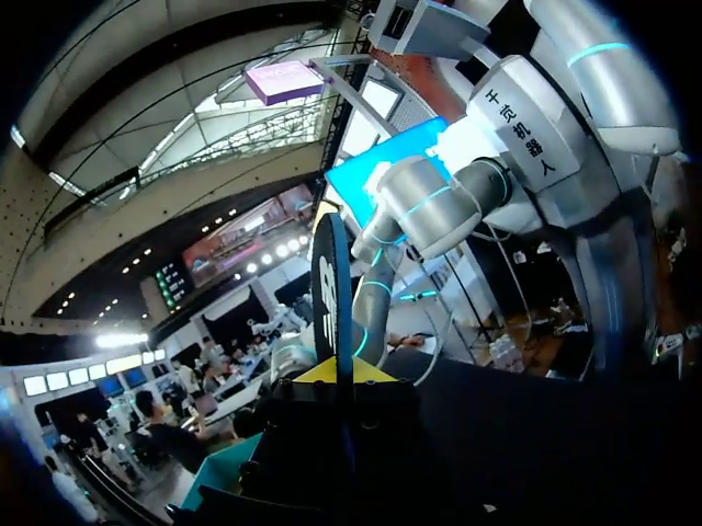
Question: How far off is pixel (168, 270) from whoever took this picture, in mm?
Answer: 5113

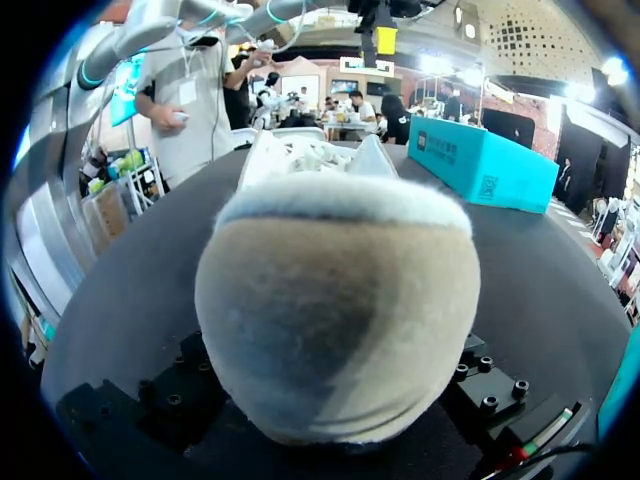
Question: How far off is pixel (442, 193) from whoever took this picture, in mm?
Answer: 352

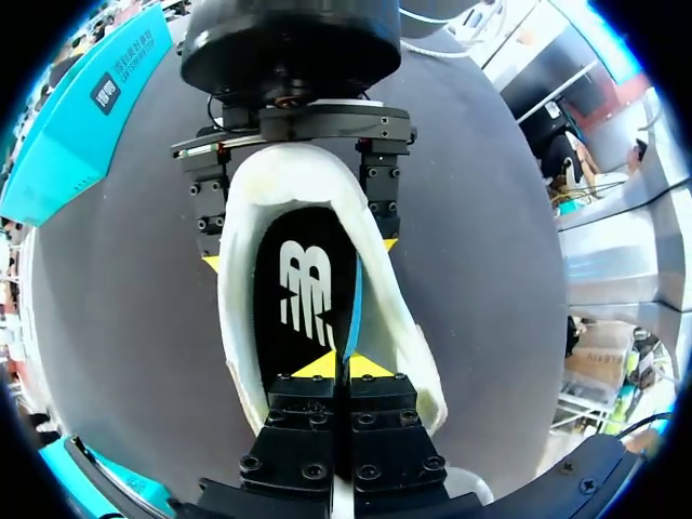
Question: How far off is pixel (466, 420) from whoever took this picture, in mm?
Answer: 186

